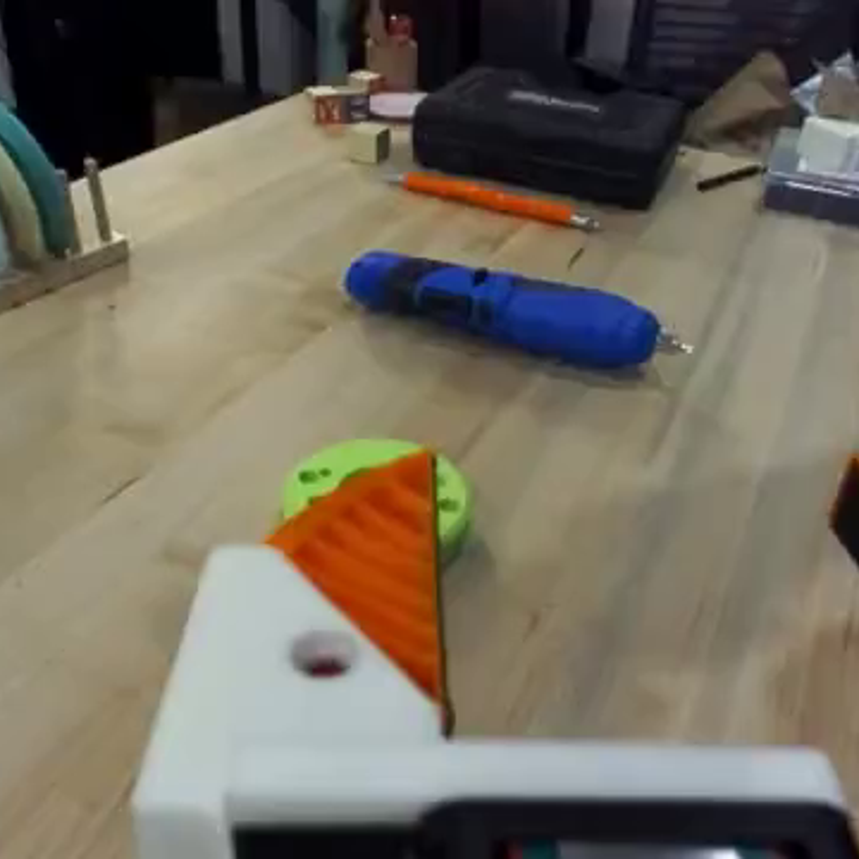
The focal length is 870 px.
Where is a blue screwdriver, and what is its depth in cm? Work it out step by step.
Position in the image: (576, 323)
Opposite edges: (348, 268), (686, 352)
Size in the image = √((686 − 348)² + (352 − 268)²) = 348 px
Real size ≈ 23.2 cm
Depth = focal length × real size ÷ size in the image = 870 × 23.2 ÷ 348 = 58.0 cm
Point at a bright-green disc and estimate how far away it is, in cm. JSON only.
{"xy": [311, 473], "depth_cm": 42.0}
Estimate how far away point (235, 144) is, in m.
0.851
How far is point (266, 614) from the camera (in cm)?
14.0
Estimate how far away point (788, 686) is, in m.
0.361
